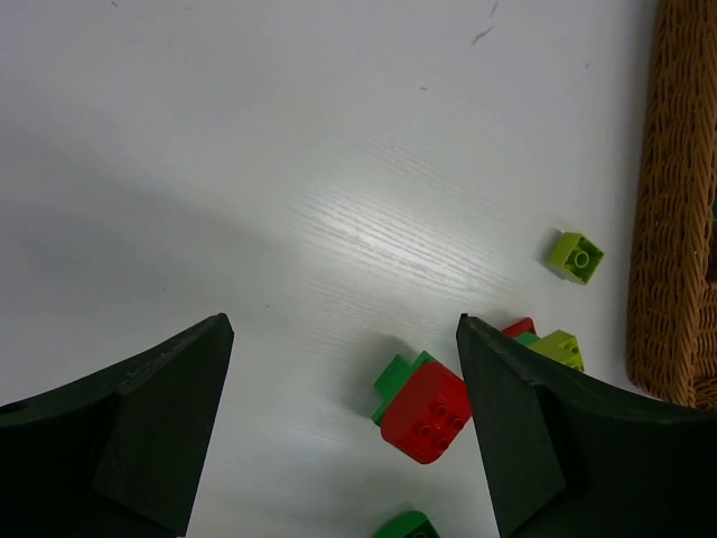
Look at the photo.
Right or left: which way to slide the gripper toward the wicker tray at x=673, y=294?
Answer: Right.
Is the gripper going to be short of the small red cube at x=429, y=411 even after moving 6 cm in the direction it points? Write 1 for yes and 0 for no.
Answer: 0
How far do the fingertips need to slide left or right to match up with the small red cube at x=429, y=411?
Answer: Right: 4.9 cm.
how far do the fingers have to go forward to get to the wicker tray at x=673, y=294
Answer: Approx. 12.9 cm.
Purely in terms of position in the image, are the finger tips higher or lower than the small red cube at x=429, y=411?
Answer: Higher.
